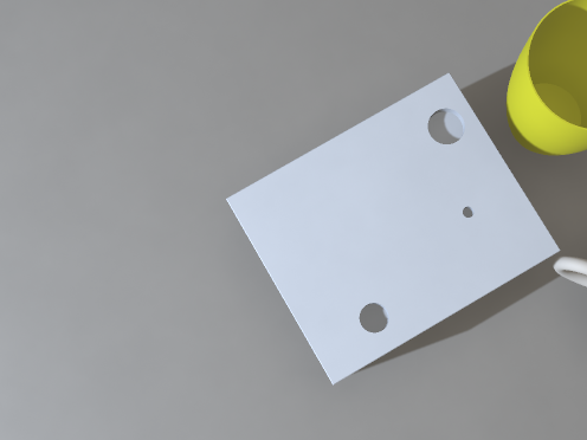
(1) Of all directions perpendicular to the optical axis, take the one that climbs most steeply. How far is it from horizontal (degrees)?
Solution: 9
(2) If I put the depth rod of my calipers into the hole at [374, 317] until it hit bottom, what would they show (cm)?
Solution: 1
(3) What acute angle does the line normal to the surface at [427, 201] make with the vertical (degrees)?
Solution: 0
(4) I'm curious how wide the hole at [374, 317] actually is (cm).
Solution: 2
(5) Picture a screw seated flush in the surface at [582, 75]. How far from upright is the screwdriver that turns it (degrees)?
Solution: 78
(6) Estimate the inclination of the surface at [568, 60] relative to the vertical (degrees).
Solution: 11
